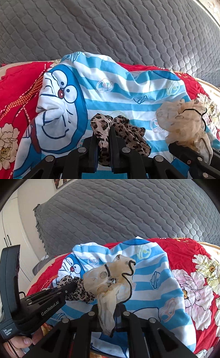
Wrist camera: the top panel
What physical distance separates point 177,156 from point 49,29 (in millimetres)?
524

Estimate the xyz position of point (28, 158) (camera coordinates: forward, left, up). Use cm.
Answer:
(7.9, 9.9, -8.0)

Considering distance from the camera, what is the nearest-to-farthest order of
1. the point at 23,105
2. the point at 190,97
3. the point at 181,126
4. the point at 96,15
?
the point at 181,126 → the point at 23,105 → the point at 190,97 → the point at 96,15

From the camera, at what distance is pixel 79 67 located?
176 millimetres

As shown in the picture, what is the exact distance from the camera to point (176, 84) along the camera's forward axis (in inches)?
7.90

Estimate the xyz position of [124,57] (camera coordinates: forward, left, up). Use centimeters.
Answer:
(44.5, -6.5, 14.2)

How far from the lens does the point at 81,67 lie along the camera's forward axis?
17.8 centimetres

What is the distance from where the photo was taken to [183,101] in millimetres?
125

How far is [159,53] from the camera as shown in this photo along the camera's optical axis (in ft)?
1.509

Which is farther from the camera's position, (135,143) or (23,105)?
(23,105)

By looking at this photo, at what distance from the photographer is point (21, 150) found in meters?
0.075

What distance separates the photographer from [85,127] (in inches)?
6.61

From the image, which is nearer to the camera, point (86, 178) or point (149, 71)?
point (86, 178)

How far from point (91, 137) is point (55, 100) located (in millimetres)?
86

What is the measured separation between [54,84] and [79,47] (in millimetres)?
290

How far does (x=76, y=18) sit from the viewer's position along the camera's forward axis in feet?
1.110

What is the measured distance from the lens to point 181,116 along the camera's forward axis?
4.17 inches

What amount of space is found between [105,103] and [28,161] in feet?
0.577

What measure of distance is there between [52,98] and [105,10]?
396 millimetres

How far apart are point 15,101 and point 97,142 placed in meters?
0.211

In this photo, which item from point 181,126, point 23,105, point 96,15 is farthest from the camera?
point 96,15

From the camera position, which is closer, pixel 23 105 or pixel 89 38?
pixel 23 105

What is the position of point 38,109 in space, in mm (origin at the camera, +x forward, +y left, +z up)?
(132, 107, -28)
